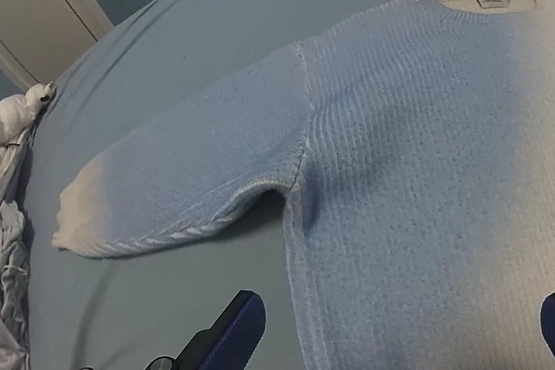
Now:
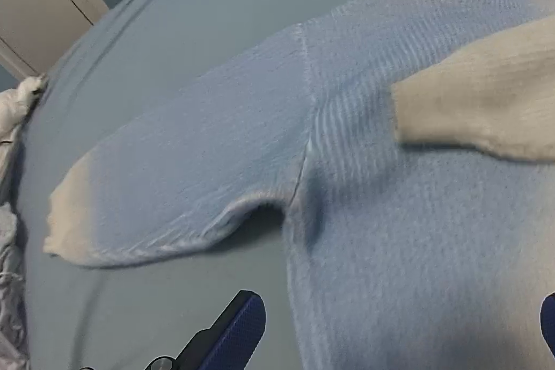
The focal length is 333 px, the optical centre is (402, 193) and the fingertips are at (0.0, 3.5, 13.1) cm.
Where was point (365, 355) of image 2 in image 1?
[355, 328]
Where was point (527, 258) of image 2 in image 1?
[499, 241]
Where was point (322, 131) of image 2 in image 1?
[319, 132]
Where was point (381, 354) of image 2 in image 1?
[369, 326]
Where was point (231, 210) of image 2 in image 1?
[239, 196]
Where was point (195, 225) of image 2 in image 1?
[204, 213]
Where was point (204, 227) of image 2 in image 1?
[213, 214]
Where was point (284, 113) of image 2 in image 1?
[285, 118]
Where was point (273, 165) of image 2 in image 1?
[276, 159]
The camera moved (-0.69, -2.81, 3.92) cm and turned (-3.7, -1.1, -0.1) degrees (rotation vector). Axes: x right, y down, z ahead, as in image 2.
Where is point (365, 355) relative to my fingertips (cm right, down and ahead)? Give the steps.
Same point in image 1: (355, 328)
Lens distortion: too large to triangulate
Estimated depth ≈ 23.3 cm
Right of the camera ≈ -2.8 cm
Down from the camera ≈ 12.5 cm
From the fingertips = (right, down, depth) - fingertips = (-2.8, 12.5, 23.3) - (0.0, 3.5, 13.1) = (-2.8, 9.0, 10.2) cm
Would the fingertips close on that exact spot? no
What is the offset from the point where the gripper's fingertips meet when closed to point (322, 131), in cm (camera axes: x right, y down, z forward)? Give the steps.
Same point in image 1: (319, 132)
Lens distortion: small
Without the rotation = (319, 132) rotated by (3.7, 1.1, 0.1) degrees = (325, 110)
Parallax in y = 110 - 131 = -21 px
Pixels from centre = 110 - 193 = -83 px
Depth = (focal length · move down - pixels from centre · move ahead) / parallax = (333 · (-2.81) - (-83) · 3.92) / (-21) = (-935.73 - (-325.36)) / (-21) = -610.37 / (-21) = 29.1 cm
Right of the camera ≈ -7.2 cm
Down from the camera ≈ -5.6 cm
From the fingertips = (right, down, depth) - fingertips = (-7.2, -5.6, 29.1) - (0.0, 3.5, 13.1) = (-7.2, -9.1, 16.0) cm
Would the fingertips close on that exact spot? no
